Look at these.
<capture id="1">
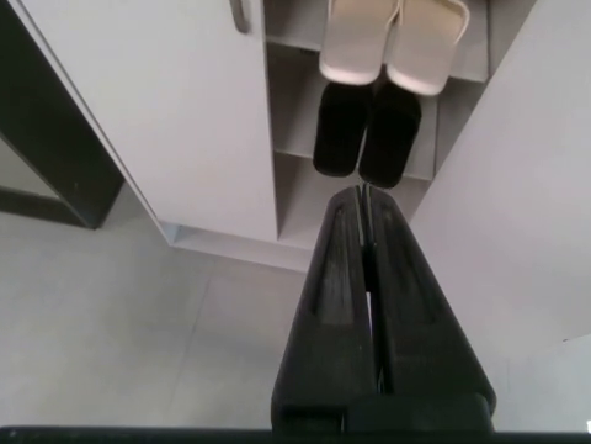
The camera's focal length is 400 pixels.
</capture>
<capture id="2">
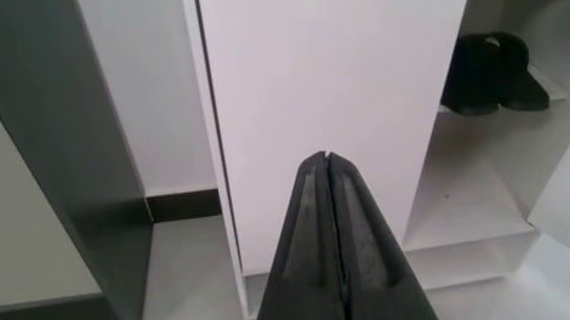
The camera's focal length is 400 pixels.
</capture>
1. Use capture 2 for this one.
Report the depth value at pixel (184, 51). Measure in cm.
Depth: 58.9 centimeters.
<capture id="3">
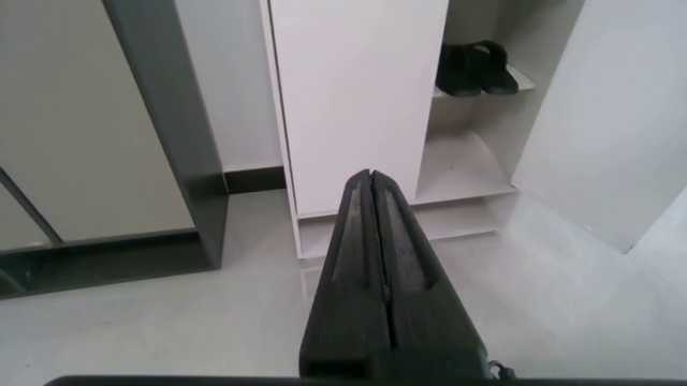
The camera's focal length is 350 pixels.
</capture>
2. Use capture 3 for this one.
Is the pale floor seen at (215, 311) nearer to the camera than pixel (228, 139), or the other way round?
The pale floor seen at (215, 311) is closer to the camera.
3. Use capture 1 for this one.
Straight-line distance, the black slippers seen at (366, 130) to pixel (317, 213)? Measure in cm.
Close to 28.4 centimeters.
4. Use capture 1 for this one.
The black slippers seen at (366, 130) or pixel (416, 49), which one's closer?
The nearer one is pixel (416, 49).
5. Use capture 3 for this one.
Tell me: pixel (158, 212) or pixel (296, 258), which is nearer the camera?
Should be pixel (158, 212).
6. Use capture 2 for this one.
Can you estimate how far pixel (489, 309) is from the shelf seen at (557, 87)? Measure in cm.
My estimate is 35.1 centimeters.
